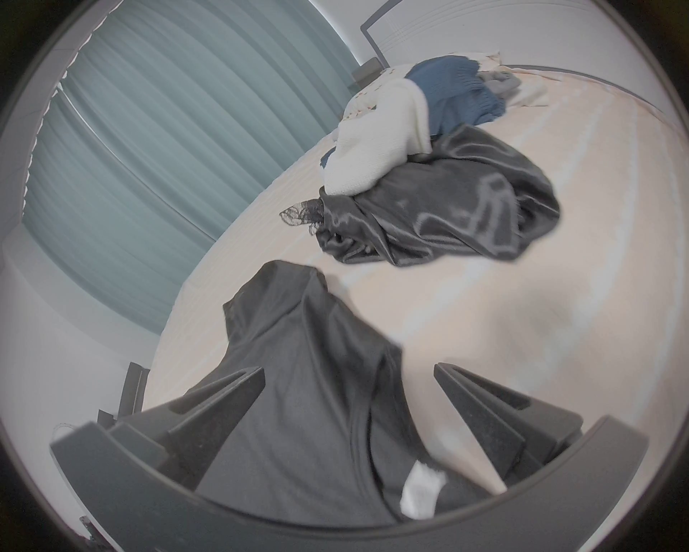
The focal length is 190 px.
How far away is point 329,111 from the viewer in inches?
41.60

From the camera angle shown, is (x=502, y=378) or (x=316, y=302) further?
(x=316, y=302)

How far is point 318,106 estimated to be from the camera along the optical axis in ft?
3.309

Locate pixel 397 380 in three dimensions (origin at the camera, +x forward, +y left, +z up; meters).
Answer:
(0.108, -0.035, -0.067)

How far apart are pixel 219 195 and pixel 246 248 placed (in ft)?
3.565

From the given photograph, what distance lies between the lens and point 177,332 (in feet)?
1.768

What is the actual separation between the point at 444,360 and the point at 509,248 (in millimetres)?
86

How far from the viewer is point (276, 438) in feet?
0.400

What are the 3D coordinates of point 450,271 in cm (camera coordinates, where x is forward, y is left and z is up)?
(13.0, -8.1, 0.4)

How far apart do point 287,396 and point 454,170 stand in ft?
0.763

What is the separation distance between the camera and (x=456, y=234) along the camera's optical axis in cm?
11.9

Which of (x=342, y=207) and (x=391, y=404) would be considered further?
(x=342, y=207)

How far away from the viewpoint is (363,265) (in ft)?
0.612

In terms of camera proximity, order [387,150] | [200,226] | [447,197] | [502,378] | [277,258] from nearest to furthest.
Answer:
[502,378], [447,197], [387,150], [277,258], [200,226]

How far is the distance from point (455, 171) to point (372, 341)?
14.5 cm

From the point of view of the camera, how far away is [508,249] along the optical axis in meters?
0.100

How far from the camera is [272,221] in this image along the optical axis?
0.460 m

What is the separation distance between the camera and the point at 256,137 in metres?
1.009

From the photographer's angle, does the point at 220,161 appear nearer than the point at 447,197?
No

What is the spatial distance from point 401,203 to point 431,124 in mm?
157

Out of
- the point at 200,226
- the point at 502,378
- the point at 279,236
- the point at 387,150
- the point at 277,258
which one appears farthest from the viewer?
the point at 200,226

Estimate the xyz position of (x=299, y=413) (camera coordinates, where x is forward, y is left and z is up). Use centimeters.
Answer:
(12.5, 3.5, -10.9)

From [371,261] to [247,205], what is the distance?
1.435m
